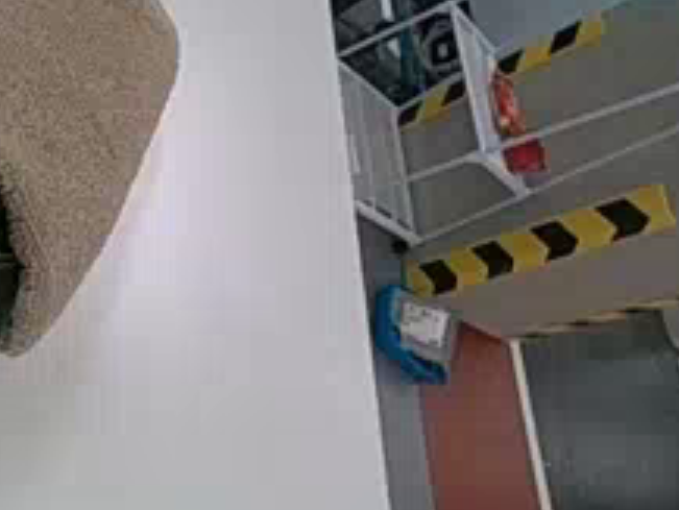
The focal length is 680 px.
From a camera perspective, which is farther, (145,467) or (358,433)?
(358,433)

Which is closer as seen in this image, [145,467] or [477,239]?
[145,467]

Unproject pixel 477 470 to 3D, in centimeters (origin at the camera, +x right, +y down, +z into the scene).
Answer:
(45.8, 73.7, 239.3)

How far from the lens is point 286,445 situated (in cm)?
33.2

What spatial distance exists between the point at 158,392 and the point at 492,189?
6.652ft

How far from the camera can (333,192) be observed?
0.45 metres

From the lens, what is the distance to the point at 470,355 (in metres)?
2.66

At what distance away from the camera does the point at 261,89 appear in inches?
16.45

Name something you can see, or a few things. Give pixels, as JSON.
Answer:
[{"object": "towel", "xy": [45, 89]}]

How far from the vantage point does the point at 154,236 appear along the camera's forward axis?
0.30 metres

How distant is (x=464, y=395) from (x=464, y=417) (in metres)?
0.09

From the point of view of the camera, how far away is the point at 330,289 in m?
0.41

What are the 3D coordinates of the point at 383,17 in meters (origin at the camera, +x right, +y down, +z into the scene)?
(0.167, -0.970, 2.817)

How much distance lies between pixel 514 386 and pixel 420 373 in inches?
37.25

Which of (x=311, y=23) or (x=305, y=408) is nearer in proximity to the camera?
(x=305, y=408)

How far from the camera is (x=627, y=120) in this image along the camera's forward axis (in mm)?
2028

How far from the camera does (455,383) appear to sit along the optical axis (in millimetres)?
2456

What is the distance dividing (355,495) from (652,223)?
1.82m
